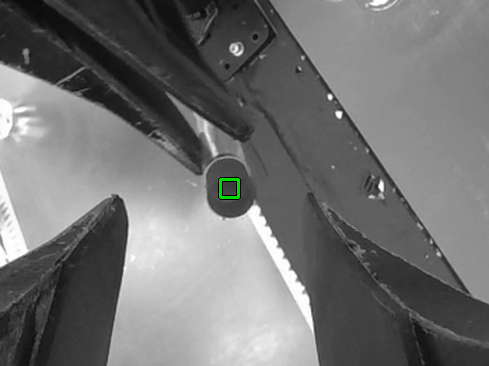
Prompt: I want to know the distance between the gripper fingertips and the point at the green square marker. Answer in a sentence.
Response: It measures 1.1 centimeters.

